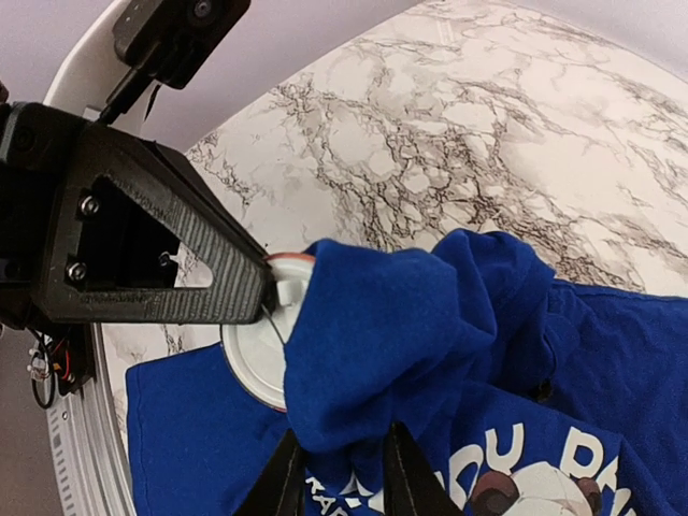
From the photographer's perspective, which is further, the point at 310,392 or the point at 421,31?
the point at 421,31

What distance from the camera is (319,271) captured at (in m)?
0.090

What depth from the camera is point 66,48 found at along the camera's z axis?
35.3 cm

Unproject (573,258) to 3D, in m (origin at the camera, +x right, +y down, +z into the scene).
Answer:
(0.172, 0.002, 0.230)

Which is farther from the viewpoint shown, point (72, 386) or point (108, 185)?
point (72, 386)

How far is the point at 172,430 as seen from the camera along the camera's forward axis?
26.7 centimetres

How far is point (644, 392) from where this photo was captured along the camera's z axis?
164 mm

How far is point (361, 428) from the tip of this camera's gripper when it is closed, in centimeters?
1.7

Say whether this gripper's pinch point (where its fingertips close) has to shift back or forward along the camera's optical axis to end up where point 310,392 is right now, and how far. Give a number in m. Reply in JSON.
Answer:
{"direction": "back", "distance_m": 0.017}

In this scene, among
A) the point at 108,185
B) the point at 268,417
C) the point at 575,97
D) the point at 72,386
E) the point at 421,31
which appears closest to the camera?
the point at 108,185

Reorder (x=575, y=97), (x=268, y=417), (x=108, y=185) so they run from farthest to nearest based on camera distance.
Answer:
(x=575, y=97), (x=268, y=417), (x=108, y=185)

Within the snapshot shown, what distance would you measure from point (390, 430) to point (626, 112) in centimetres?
37.5

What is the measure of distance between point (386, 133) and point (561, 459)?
0.317m

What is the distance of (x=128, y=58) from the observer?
0.101 metres

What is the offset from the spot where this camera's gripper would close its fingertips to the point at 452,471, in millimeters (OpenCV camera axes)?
(47, 36, 35)

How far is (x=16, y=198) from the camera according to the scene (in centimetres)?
8.6

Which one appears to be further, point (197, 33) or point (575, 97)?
point (575, 97)

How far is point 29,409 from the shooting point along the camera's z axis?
0.353 metres

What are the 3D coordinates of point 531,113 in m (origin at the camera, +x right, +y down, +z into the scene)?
(0.190, -0.138, 0.307)

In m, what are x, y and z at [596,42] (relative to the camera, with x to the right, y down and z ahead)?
(0.323, -0.264, 0.327)

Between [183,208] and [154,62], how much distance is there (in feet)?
0.203

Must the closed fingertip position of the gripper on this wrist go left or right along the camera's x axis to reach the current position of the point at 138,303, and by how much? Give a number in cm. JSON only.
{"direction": "left", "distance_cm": 5.8}

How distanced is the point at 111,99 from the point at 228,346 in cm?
10.3

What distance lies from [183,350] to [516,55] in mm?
476

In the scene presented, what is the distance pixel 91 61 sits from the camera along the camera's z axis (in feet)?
0.339

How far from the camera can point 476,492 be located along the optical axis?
4.98 inches

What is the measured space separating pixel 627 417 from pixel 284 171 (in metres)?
0.370
